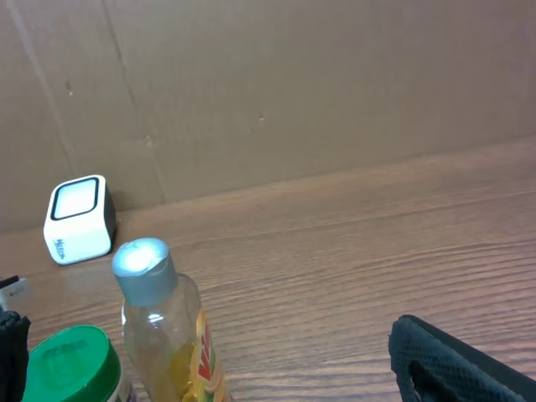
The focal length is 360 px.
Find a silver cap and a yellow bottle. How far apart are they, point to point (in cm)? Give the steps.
Silver cap: pixel (143, 266), depth ≈ 18.3 cm
Yellow bottle: pixel (165, 327), depth ≈ 19.3 cm
Difference in the image plane ≈ 3.6 cm
Depth difference = 19.3 - 18.3 = 1.0 cm
Distance = √(difference in the image plane² + depth difference²) = √(3.6² + 1.0²) = 3.7 cm
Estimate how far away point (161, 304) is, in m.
0.191
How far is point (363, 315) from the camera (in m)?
0.327
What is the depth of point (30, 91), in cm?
59.1
